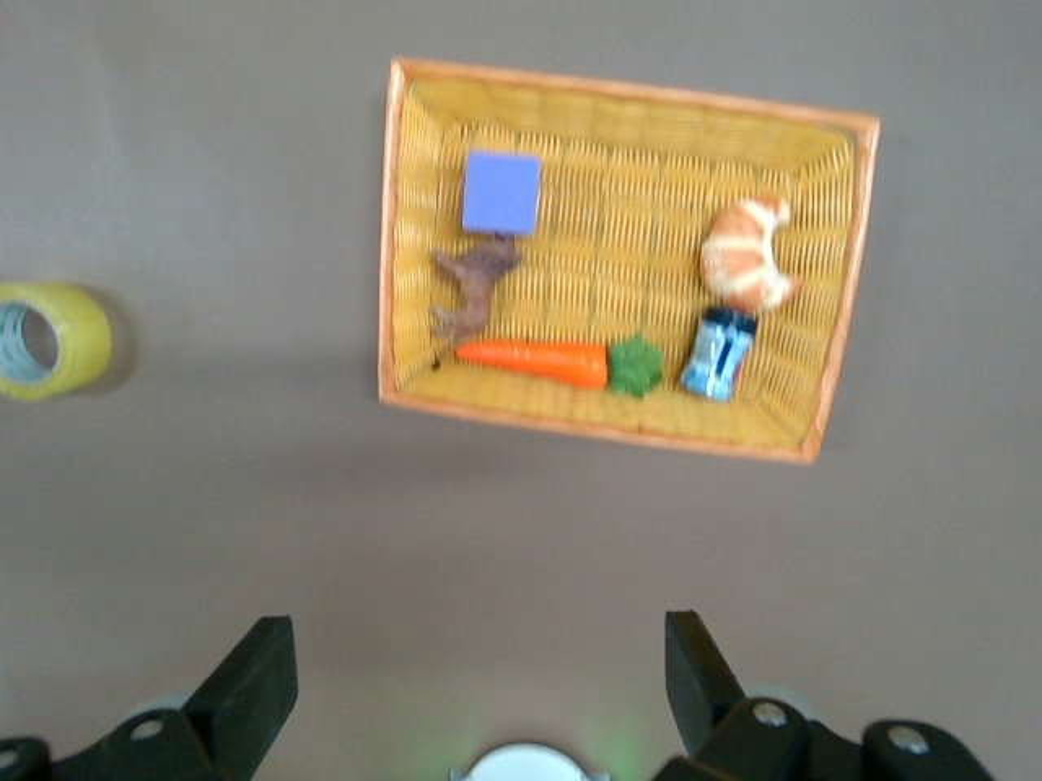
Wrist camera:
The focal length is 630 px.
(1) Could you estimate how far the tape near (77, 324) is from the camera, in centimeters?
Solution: 58.0 cm
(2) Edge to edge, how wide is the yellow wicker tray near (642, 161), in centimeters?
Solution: 39.0 cm
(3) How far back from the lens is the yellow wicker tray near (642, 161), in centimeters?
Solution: 55.2 cm
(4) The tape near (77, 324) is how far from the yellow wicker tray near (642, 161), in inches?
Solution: 21.2 in
